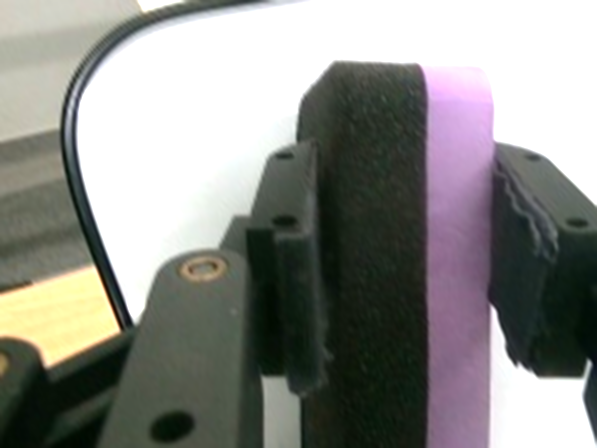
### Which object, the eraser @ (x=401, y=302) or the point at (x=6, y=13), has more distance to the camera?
point at (x=6, y=13)

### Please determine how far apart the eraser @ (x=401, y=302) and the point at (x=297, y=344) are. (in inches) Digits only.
1.0

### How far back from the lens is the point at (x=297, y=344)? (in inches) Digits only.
3.3

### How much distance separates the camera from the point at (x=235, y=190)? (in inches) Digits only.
5.2

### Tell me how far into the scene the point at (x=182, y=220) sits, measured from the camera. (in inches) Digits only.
5.2

